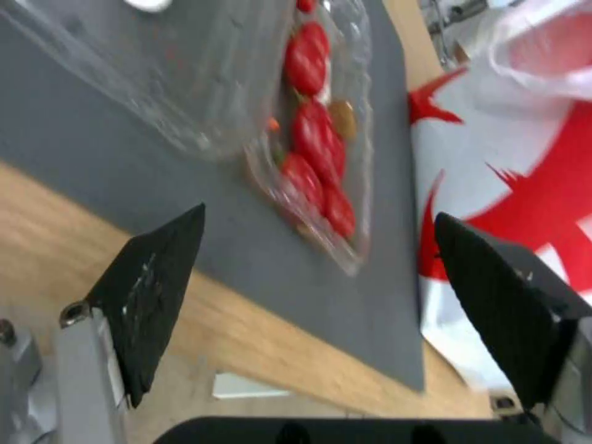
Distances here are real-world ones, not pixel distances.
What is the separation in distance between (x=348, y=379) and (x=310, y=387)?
3.9 cm

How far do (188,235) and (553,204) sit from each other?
0.285m

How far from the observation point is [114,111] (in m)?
0.112

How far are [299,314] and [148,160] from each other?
0.324ft

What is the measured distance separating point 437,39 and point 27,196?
2271mm

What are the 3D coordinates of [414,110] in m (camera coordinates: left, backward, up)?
(-0.172, -0.428, 0.123)

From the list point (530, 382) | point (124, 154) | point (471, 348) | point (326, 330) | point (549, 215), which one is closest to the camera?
point (530, 382)

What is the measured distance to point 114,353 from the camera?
6.8 centimetres

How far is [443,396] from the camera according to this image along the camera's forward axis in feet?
1.078

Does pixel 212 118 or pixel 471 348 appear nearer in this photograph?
pixel 212 118

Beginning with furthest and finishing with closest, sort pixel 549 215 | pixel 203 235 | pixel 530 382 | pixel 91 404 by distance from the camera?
pixel 549 215 → pixel 203 235 → pixel 530 382 → pixel 91 404

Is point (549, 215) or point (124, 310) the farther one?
point (549, 215)

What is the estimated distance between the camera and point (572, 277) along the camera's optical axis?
236mm

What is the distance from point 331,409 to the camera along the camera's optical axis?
0.601 feet

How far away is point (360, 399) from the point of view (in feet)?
0.662

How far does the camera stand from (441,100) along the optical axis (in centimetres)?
38.6

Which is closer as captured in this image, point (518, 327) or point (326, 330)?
point (518, 327)

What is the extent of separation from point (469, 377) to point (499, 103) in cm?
23.2

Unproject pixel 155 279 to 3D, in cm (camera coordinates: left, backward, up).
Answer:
(3.9, -8.4, -1.2)

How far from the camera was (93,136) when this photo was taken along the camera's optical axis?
105 mm

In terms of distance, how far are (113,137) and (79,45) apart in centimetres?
2.6

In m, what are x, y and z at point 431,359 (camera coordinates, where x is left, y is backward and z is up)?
(-0.147, -0.320, -0.108)

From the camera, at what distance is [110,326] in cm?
6.9
